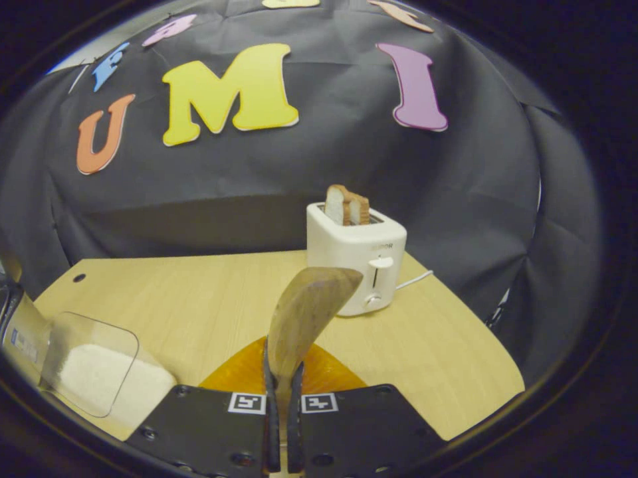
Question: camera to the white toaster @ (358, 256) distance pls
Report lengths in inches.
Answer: The camera is 11.8 in from the white toaster @ (358, 256).

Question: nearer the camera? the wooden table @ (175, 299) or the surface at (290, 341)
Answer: Going with the surface at (290, 341).

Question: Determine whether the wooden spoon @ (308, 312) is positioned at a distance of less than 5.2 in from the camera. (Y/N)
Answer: Y

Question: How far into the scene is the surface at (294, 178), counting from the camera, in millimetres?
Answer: That's 479 mm.

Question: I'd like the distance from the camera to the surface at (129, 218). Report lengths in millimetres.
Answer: It's roughly 481 mm from the lens.

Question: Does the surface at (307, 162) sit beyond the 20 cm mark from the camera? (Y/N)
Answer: Y

